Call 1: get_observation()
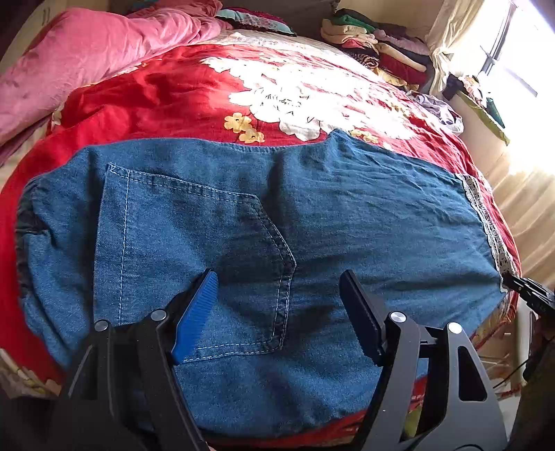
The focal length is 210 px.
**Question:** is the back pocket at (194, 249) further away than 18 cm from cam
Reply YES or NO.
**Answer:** NO.

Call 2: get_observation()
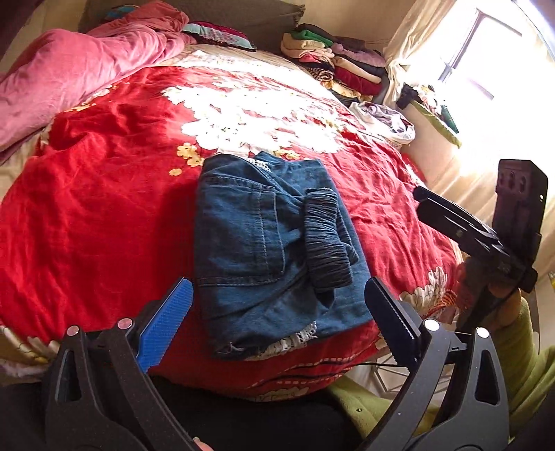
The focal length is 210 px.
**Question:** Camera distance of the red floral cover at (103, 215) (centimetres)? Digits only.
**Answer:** 16.4

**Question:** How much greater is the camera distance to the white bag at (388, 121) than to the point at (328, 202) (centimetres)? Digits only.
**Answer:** 119.2

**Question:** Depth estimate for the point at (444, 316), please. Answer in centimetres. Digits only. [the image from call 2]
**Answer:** 33.1

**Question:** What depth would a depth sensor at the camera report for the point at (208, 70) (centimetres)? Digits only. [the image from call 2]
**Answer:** 53.7

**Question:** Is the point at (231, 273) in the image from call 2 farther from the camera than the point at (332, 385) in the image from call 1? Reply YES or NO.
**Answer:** YES.

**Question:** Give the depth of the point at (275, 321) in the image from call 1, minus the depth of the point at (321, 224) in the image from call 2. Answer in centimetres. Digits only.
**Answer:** -8.7

